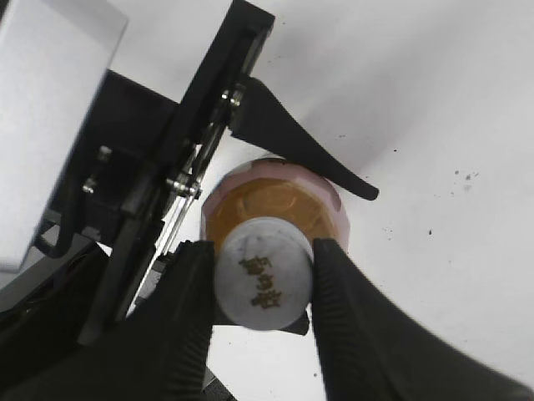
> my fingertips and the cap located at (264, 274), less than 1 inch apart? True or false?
True.
